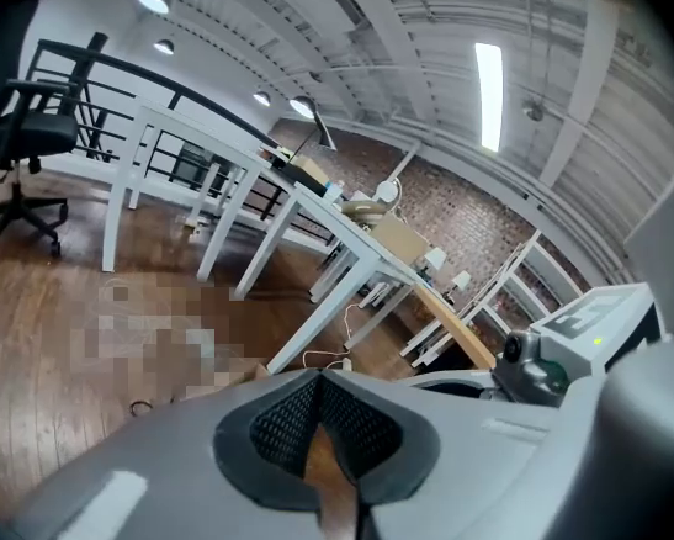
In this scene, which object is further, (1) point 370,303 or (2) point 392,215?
(1) point 370,303

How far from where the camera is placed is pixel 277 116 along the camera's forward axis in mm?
4556

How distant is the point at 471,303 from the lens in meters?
2.134

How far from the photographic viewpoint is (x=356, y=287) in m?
0.618

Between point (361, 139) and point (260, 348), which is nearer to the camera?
point (260, 348)

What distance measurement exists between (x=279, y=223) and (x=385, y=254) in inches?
21.85

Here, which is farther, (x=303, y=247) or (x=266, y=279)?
(x=303, y=247)

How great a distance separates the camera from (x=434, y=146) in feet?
8.745

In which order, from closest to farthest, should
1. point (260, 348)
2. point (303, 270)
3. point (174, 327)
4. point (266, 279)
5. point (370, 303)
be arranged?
point (174, 327), point (260, 348), point (266, 279), point (303, 270), point (370, 303)

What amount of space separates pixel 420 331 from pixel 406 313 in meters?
0.322

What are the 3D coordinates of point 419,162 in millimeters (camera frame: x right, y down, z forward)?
(1411, -1804, 2794)

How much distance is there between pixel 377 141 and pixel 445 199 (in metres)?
1.818

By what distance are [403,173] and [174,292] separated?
3431mm

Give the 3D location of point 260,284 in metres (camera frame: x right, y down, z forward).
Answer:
(-0.564, 0.104, 1.291)

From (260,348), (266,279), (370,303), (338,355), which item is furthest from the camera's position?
(370,303)

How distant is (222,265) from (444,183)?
3.123 metres

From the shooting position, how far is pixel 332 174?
3.719m

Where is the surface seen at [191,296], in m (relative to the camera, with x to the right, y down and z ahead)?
(-0.743, 0.133, 0.776)

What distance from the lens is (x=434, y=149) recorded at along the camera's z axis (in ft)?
8.755

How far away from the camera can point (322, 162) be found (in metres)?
3.928

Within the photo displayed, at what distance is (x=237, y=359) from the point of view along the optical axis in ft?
2.325

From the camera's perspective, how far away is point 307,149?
426.5 cm

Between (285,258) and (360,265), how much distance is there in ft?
4.989
